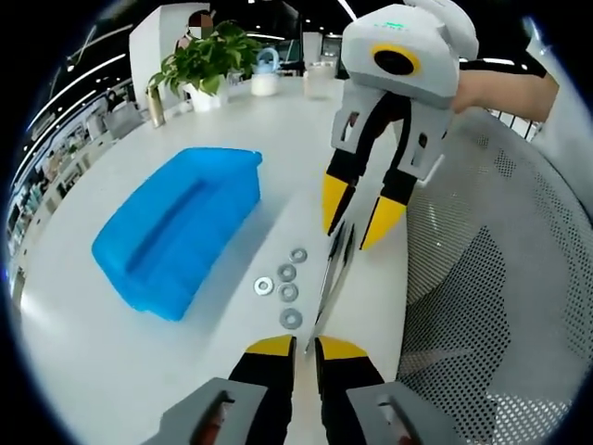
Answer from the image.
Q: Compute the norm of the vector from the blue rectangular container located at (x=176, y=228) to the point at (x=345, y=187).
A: About 0.18 metres.
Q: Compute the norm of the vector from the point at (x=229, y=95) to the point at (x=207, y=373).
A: About 1.02 metres.
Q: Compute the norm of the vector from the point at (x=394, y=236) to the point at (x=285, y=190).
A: About 0.13 metres.
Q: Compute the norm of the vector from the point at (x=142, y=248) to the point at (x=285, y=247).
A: About 0.17 metres.
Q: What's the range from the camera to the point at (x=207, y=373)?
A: About 0.11 metres.
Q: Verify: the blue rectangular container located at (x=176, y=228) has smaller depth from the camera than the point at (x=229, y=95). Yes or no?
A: Yes.
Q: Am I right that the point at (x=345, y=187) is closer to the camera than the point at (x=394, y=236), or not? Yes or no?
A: Yes.
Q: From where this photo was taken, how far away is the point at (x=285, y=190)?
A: About 0.22 metres.
